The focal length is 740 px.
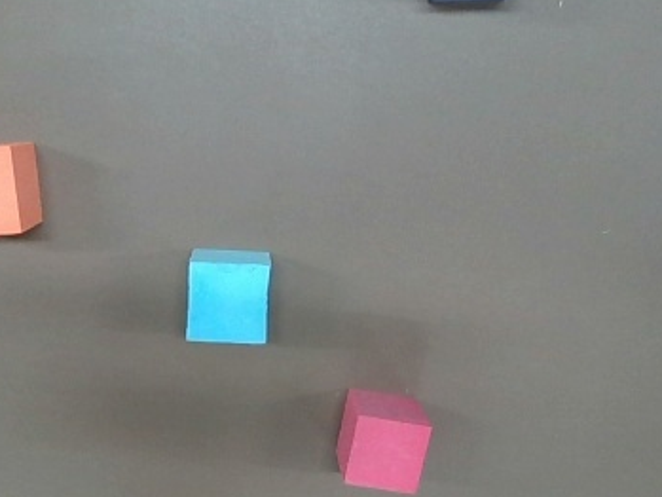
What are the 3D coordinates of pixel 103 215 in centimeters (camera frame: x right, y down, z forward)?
(-18.0, -2.6, 56.9)

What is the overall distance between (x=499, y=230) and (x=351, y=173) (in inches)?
5.06

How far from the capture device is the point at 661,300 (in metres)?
0.635

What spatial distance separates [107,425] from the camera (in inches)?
23.60

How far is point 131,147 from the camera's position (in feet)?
1.849

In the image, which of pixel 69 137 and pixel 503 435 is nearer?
pixel 69 137

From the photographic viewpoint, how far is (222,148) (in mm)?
572

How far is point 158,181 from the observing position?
57.0cm

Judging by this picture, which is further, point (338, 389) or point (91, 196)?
point (338, 389)

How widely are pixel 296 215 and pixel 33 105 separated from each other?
0.721ft

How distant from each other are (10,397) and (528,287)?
44.0 centimetres

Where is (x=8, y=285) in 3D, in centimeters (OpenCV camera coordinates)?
(-26.1, 2.9, 57.0)

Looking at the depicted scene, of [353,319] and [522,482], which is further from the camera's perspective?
[522,482]

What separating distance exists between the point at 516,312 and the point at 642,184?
5.46 inches

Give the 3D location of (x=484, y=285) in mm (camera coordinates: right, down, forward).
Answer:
(124, 31, 616)

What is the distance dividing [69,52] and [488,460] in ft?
1.576

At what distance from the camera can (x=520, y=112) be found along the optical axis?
1.953 ft

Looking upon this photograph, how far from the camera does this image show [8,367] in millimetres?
581

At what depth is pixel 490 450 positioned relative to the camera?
64.2 cm

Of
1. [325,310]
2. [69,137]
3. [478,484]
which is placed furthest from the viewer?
[478,484]

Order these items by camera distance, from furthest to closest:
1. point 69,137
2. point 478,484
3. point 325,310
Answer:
point 478,484 > point 325,310 > point 69,137

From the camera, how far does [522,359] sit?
2.071 ft

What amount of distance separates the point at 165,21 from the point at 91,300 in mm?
224
